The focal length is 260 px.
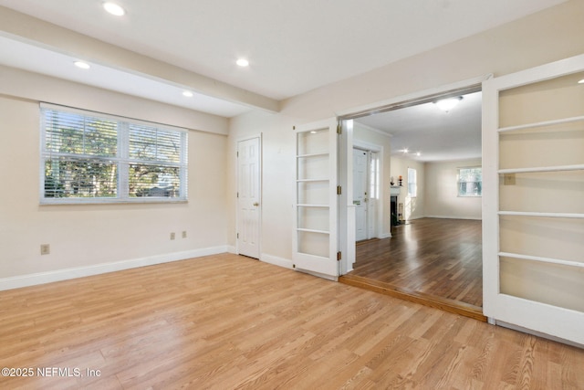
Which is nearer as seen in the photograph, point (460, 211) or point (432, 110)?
point (432, 110)

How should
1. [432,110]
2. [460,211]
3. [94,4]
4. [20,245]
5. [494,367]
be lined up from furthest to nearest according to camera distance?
[460,211] → [432,110] → [20,245] → [94,4] → [494,367]

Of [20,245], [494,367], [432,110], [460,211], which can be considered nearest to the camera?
[494,367]

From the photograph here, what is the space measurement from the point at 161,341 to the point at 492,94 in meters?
3.41

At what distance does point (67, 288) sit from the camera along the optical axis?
321 cm

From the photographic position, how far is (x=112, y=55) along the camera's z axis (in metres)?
2.64

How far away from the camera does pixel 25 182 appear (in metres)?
3.29

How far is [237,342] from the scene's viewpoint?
2033mm

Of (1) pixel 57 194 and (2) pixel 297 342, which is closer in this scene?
(2) pixel 297 342

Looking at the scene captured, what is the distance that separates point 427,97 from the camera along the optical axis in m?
2.73

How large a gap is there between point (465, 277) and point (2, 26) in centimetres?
547

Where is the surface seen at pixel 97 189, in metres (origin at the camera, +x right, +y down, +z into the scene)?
(-2.88, -0.08, 3.87)

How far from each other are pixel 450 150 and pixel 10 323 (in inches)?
429

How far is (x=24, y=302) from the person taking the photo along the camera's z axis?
2.76 metres

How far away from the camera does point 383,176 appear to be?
6.81 m

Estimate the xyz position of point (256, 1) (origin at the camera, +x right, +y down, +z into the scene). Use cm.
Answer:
(-28, -151, 205)

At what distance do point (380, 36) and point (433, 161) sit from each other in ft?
36.9

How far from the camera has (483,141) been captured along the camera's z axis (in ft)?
7.53

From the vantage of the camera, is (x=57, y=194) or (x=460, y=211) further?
(x=460, y=211)

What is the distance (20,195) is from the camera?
128 inches

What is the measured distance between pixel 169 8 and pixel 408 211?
10.9 meters

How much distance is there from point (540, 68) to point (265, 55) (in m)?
2.43

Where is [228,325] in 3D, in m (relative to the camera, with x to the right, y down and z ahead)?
(-0.56, 1.14, 2.29)
